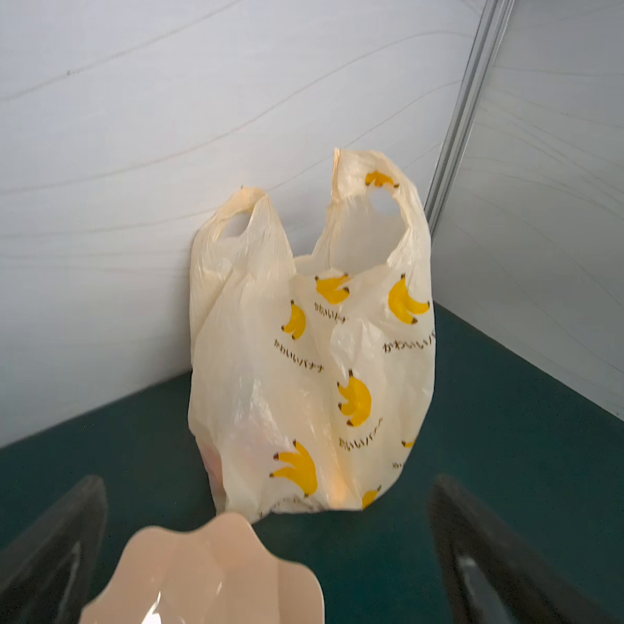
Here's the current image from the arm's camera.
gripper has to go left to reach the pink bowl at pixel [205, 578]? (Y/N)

Y

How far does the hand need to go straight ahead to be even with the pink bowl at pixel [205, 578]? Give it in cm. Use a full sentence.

In the gripper's forward direction, the gap from the tips to the pink bowl at pixel [205, 578] measures 14.8 centimeters.

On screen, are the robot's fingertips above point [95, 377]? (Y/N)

N.

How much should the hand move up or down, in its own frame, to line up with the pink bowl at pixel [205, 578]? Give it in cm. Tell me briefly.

It's 31.8 centimeters down in the gripper's frame.

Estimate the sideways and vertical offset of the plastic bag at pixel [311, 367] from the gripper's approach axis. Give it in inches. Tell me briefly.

Move the gripper 2.3 inches right and 6.2 inches down.

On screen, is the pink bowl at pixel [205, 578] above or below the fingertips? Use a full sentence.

The pink bowl at pixel [205, 578] appears below the fingertips in the picture.

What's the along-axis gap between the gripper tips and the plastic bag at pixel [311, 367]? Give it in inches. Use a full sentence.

Only counting the approach direction, the plastic bag at pixel [311, 367] is forward of the fingertip plane by 10.8 inches.

